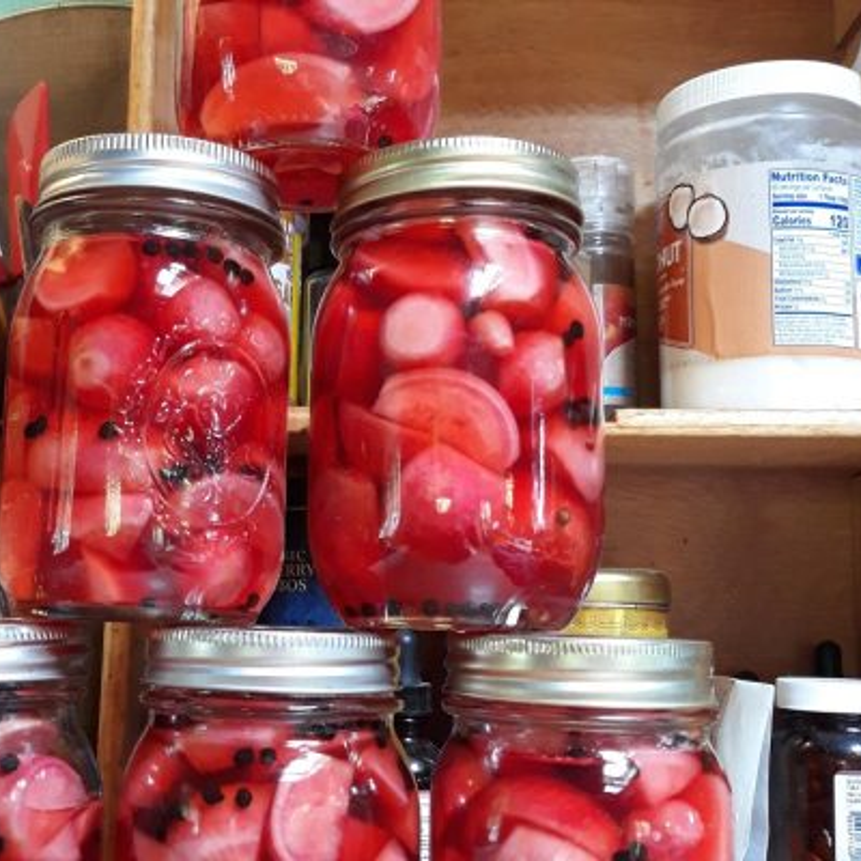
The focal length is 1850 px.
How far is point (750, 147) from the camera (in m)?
0.672
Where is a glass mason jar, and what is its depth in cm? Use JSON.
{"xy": [457, 392], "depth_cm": 52.6}
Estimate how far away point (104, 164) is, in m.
0.542
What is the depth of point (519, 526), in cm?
52.6
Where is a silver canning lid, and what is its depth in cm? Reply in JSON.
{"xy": [584, 672], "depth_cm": 52.1}
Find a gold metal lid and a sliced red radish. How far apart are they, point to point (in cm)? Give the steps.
Gold metal lid: at (461, 173), depth ≈ 54.0 cm
Sliced red radish: at (280, 97), depth ≈ 55.5 cm
Offset across the image ≈ 5.8 cm
Depth offset = 55.5 - 54.0 = 1.5 cm
Total distance = √(offset across the image² + depth offset²) = √(5.8² + 1.5²) = 6.0 cm
